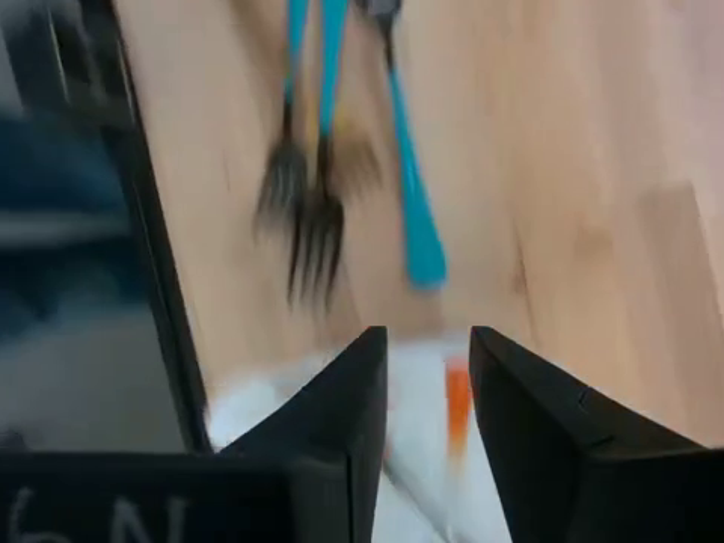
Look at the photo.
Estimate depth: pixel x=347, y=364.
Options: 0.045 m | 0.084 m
0.084 m
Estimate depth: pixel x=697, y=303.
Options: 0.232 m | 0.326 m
0.232 m
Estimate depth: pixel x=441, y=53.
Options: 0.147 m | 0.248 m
0.248 m
